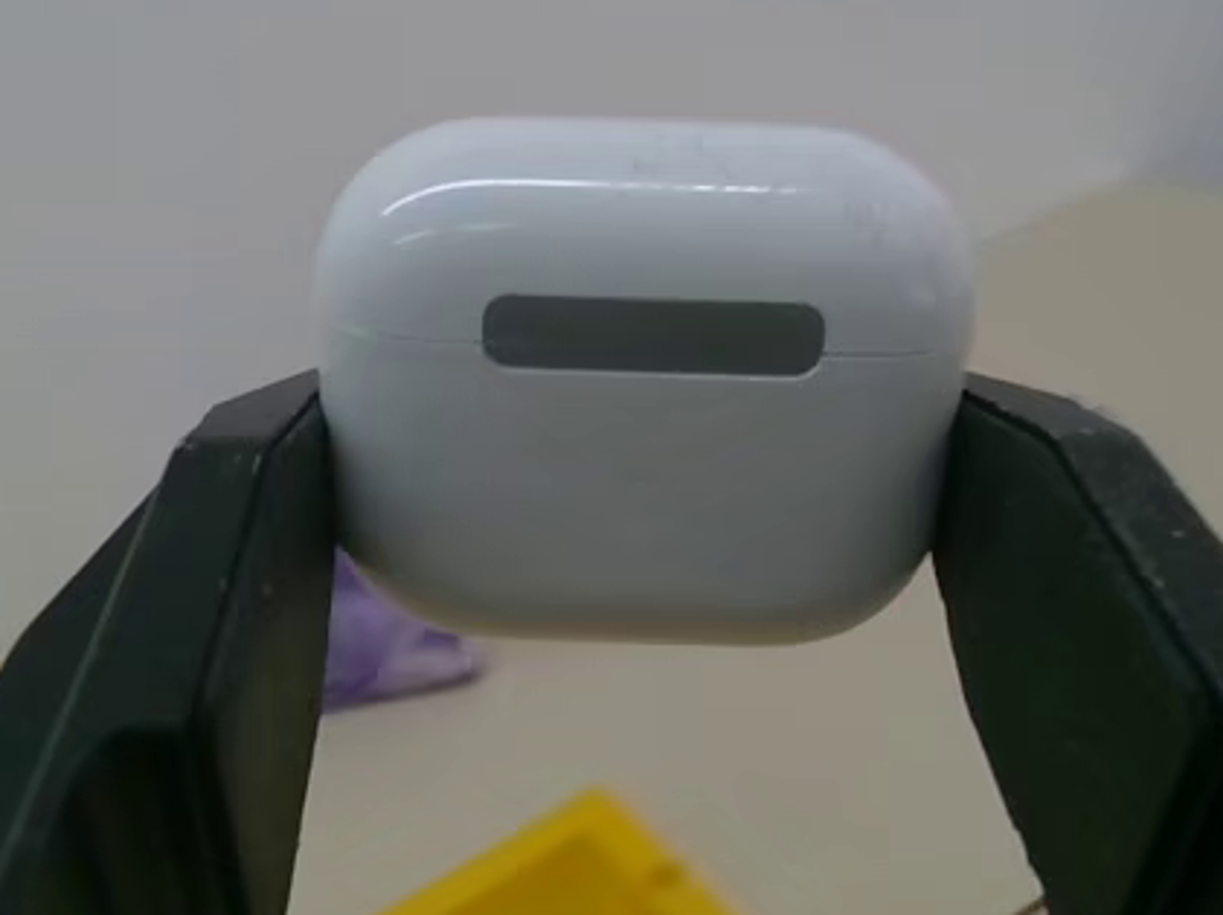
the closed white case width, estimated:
0.048 m
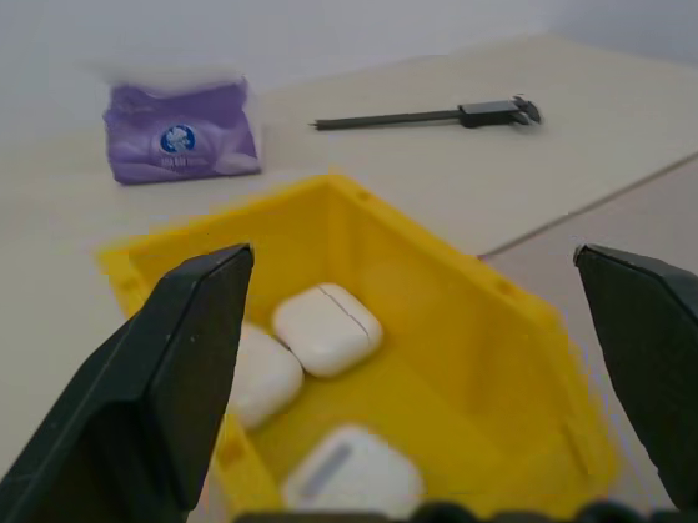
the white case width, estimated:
0.041 m
